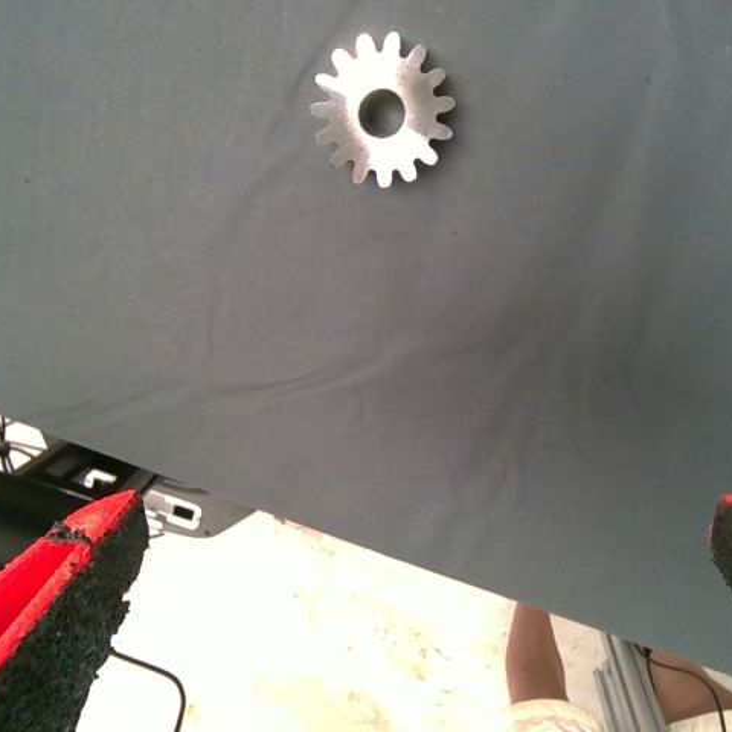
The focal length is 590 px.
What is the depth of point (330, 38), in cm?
21.5
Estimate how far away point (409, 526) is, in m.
0.322
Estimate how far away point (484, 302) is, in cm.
25.8
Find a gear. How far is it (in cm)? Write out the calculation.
Location: (369, 72)
Endpoints: (335, 50), (422, 162)
Size in pixels = √((422 − 335)² + (162 − 50)²) = 142 px
Real size ≈ 4.6 cm
Distance = focal length × real size / size in pixels = 590 × 4.6 / 142 = 19.1 cm
